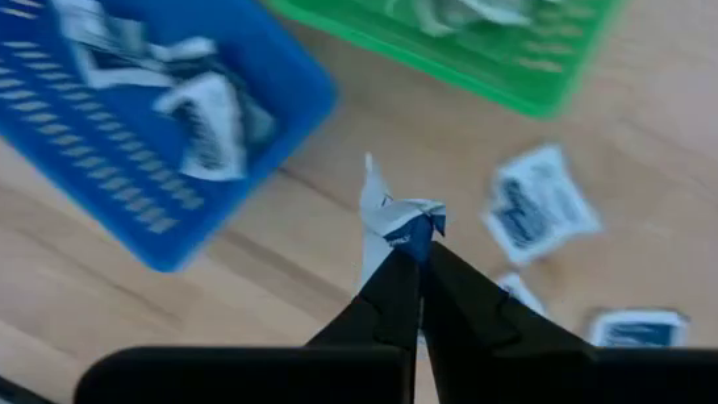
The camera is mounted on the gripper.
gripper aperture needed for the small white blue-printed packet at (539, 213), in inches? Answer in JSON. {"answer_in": 1.9}
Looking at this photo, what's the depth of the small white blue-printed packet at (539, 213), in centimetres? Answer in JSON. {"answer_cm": 21.7}
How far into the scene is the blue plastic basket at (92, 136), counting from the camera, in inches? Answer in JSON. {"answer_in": 7.9}
